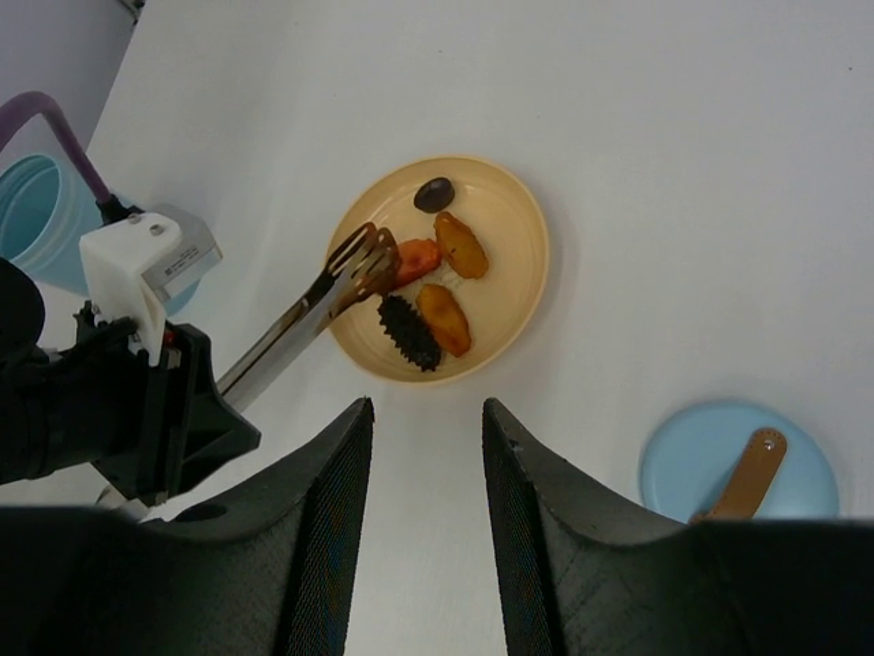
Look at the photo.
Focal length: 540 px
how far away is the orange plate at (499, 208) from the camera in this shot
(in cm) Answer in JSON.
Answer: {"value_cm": 44.5}
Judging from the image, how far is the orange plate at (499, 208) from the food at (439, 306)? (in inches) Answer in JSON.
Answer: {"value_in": 3.9}
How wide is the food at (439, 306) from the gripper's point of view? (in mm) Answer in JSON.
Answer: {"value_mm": 28}
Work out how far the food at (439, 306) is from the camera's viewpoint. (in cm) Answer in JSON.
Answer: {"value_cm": 42.5}
